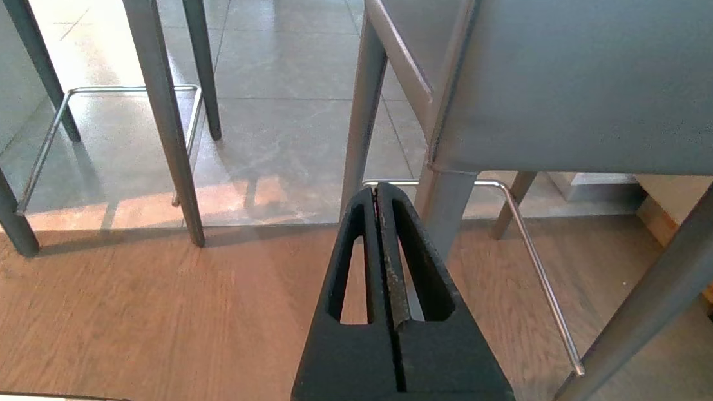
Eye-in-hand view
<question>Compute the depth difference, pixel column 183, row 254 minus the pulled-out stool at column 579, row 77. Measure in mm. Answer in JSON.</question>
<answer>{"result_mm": 613}</answer>
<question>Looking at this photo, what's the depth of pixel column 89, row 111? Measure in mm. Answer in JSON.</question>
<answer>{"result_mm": 1276}</answer>
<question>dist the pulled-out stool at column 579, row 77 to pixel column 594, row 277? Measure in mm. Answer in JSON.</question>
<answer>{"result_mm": 849}</answer>
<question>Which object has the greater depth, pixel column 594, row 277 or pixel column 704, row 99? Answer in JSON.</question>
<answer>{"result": "pixel column 594, row 277"}</answer>
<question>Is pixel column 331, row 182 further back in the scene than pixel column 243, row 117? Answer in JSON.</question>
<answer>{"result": false}</answer>
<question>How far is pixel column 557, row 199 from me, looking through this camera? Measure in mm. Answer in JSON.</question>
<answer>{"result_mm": 1186}</answer>
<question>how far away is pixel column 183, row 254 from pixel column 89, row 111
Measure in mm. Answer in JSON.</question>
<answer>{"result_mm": 707}</answer>
